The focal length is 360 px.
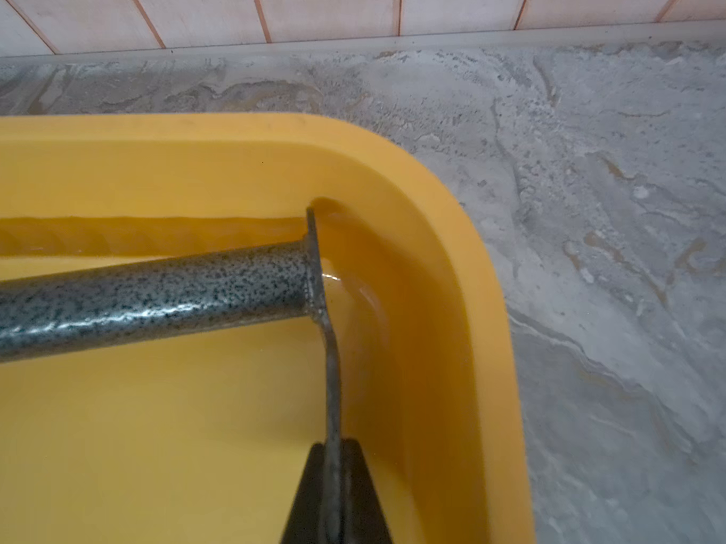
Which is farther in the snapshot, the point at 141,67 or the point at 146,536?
the point at 141,67

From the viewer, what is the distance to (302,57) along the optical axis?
177 mm

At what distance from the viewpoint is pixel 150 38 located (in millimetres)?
213

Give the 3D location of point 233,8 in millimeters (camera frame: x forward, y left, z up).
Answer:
(195, 75, 141)

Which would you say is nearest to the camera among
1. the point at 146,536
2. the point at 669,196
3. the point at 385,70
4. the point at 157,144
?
the point at 157,144

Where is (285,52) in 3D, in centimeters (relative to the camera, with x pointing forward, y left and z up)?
(17.9, 4.1, 10.6)

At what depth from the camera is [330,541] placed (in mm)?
69

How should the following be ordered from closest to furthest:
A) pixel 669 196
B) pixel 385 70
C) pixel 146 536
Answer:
pixel 146 536 < pixel 669 196 < pixel 385 70

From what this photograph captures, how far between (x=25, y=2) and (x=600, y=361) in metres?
0.350

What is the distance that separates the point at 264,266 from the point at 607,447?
130mm

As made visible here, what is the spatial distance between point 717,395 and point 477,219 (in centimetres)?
9.7

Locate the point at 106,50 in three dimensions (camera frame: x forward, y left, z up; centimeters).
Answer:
(22.1, 17.1, 13.8)

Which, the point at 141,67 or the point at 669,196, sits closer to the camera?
the point at 669,196

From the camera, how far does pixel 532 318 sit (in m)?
0.142

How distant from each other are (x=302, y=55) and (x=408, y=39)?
5.4 centimetres

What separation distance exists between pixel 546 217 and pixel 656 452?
0.084m

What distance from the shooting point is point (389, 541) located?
6.5 cm

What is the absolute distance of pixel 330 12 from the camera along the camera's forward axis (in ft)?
0.642

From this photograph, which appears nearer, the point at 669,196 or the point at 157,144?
the point at 157,144

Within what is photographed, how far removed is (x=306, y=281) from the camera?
0.093 meters

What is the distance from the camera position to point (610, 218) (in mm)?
150

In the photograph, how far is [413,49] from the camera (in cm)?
17.4

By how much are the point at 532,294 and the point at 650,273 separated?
0.144 feet
